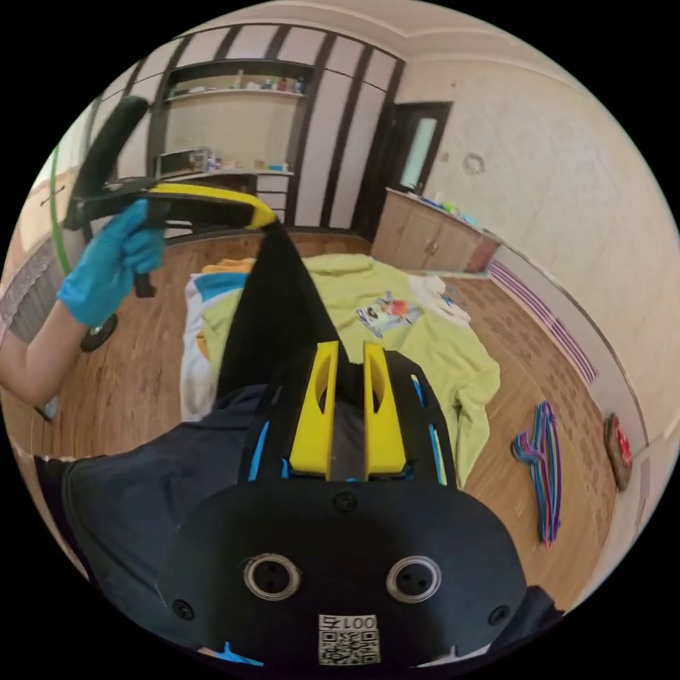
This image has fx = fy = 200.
(1) Work out how far pixel 258,443 is from pixel 321,239.
A: 4.7 feet
B: 10.0 feet
C: 21.1 feet
Solution: B
(2) Distance from camera: which is greater, pixel 477,397 or pixel 246,183?
A: pixel 246,183
B: pixel 477,397
Solution: A
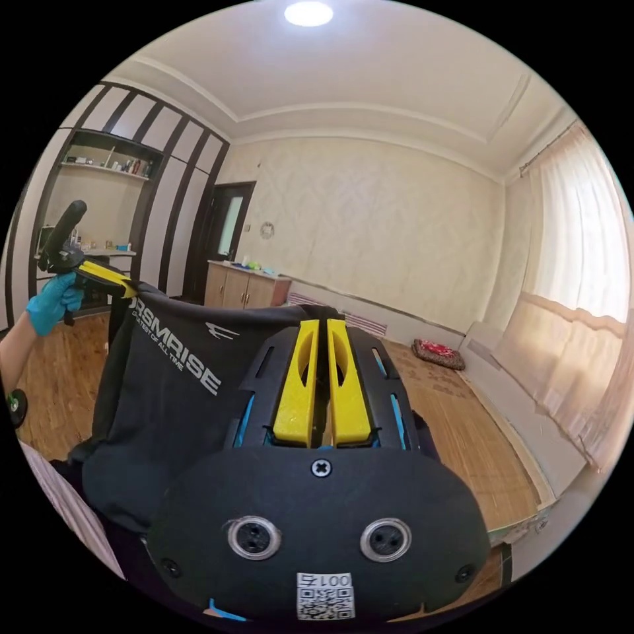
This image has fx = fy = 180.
(3) Work out how far pixel 348,395 is from pixel 169,271.
A: 26.0 feet
B: 12.7 feet
C: 6.2 feet
Solution: B
(4) Distance from camera: which is greater, pixel 366,288 or pixel 348,395?
A: pixel 366,288
B: pixel 348,395
Solution: A
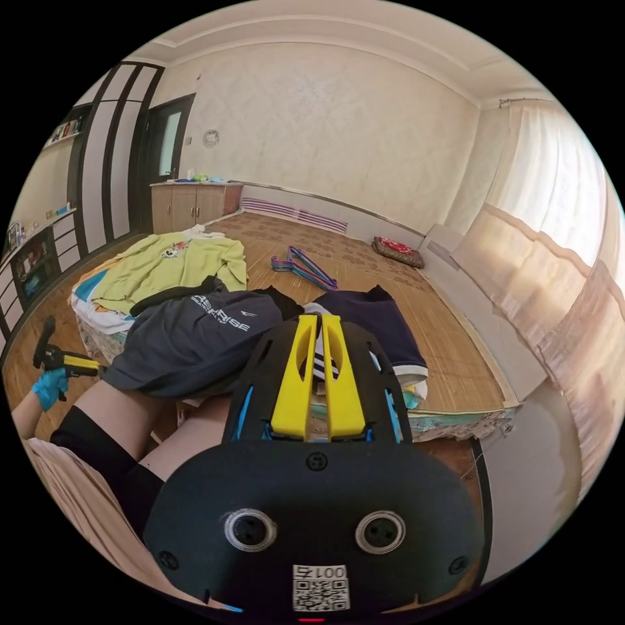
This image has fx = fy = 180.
(5) Work out how far pixel 444,251 is from pixel 272,270.
A: 6.5 feet
B: 4.2 feet
C: 2.8 feet
Solution: A
(6) Distance from camera: which is greater, pixel 332,269 or pixel 359,263?
A: pixel 359,263
B: pixel 332,269
Solution: A
